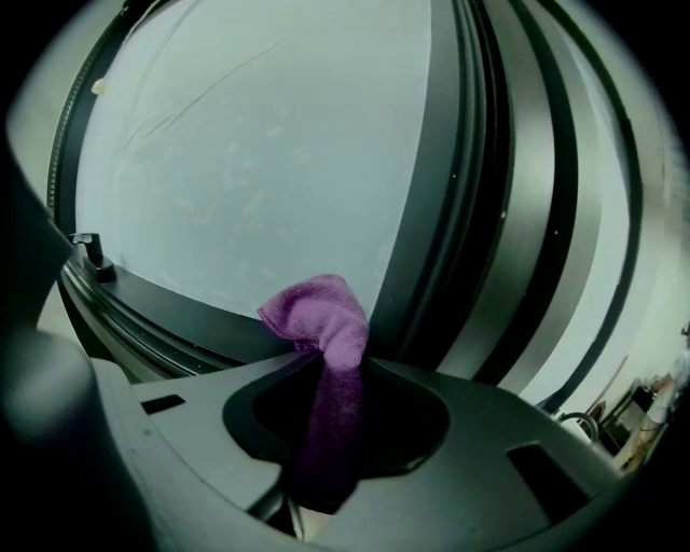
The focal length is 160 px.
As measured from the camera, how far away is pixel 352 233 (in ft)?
0.404

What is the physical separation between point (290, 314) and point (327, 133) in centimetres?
13.7

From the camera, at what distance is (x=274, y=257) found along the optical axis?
5.02 inches

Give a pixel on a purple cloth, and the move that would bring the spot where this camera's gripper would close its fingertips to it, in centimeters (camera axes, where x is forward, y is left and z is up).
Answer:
[320,320], offset (-0.3, 0.9, 2.2)

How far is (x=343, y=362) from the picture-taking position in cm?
9.3

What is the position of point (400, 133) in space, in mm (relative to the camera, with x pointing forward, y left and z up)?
(99, -43, 109)

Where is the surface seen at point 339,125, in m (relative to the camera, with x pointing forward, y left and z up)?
(0.097, 0.005, 0.112)

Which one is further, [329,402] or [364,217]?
[364,217]

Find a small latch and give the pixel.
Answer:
[92,256]

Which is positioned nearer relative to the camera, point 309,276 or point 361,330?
point 361,330

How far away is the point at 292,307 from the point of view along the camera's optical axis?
0.361 feet

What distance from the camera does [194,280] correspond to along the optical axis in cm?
13.3

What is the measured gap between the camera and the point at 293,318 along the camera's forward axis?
10.8cm

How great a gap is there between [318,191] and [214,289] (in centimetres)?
13.7

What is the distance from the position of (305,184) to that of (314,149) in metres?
0.028

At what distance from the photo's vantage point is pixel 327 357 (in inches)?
3.77

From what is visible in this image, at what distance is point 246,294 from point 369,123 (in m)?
0.178

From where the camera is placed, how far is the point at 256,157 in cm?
10.3

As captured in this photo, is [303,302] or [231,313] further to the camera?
[231,313]
